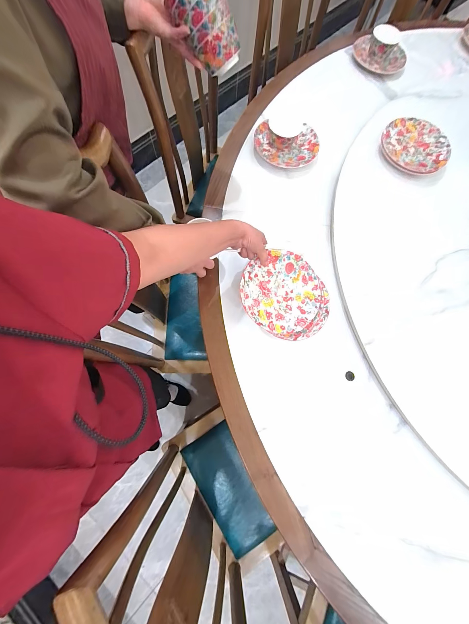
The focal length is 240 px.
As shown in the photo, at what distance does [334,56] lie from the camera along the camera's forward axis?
87.3cm

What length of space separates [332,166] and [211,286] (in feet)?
1.747

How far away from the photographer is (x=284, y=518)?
0.505m

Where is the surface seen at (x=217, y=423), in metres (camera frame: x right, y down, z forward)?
(-0.057, 0.377, 0.810)

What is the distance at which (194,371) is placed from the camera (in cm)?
85.5

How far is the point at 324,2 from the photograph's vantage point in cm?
108.6

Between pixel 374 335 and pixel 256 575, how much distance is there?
1.232 m

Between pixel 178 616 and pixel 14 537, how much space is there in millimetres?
463

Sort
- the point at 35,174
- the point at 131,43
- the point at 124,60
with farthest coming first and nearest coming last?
the point at 124,60 → the point at 131,43 → the point at 35,174

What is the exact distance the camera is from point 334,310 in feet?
2.023

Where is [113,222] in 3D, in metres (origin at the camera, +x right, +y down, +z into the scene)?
(-0.165, -0.122, 0.324)

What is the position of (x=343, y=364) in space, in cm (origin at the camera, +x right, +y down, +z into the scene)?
(27.2, 13.1, 59.6)

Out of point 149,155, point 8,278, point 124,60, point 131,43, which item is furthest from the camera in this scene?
point 149,155

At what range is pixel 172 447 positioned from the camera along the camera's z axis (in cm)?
77.5

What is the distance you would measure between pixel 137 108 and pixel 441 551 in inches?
80.40

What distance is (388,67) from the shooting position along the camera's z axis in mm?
874

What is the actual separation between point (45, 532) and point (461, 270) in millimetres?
965

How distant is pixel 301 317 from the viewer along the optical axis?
59.1cm

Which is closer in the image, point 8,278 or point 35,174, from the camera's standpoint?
point 8,278

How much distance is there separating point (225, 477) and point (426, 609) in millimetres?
505

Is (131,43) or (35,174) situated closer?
(35,174)

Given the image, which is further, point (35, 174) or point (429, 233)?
point (429, 233)

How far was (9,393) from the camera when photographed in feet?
0.537
